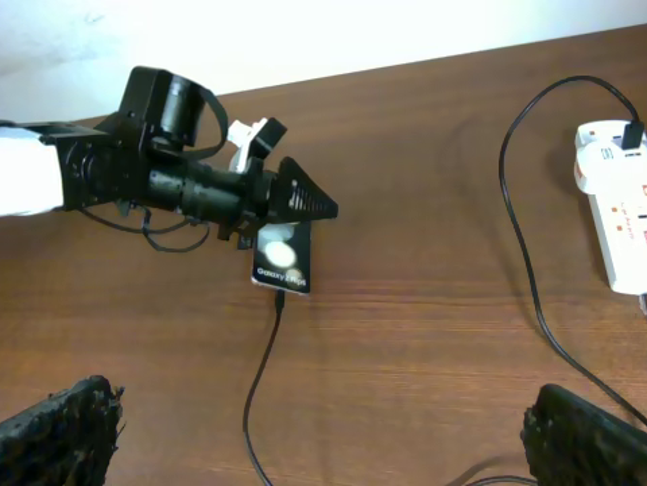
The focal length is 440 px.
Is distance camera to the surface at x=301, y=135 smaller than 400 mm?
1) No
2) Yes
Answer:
1)
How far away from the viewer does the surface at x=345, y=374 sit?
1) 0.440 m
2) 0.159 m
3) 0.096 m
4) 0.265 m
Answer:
1)
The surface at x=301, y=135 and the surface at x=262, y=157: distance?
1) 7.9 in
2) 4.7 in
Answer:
1)
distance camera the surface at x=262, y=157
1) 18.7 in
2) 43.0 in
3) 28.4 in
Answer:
1)
